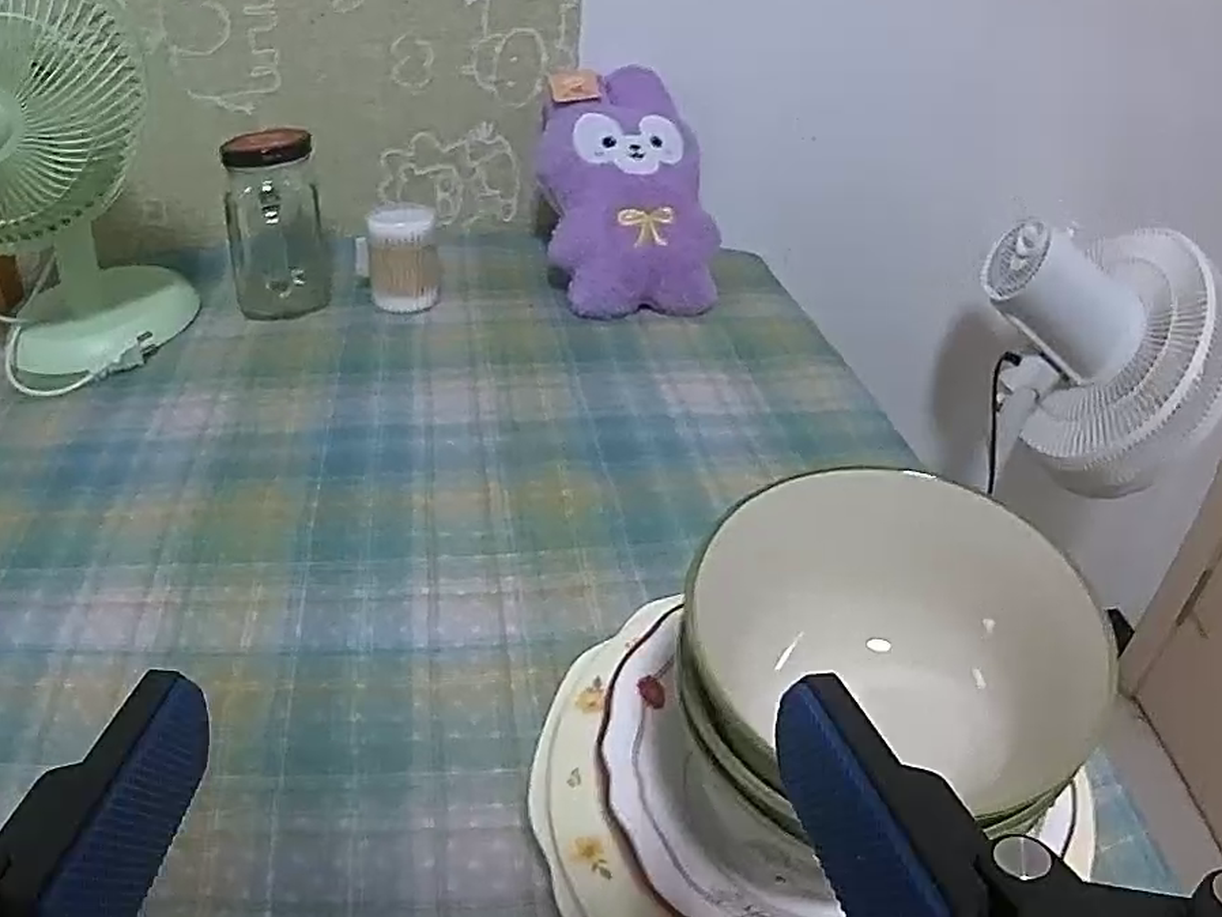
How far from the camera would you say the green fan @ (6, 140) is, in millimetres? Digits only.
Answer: 443
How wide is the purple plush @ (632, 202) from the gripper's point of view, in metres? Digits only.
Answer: 0.121
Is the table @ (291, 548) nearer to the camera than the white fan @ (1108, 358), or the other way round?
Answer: table
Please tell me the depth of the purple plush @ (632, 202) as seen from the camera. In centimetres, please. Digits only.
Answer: 61.6
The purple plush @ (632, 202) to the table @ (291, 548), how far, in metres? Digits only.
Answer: 0.375
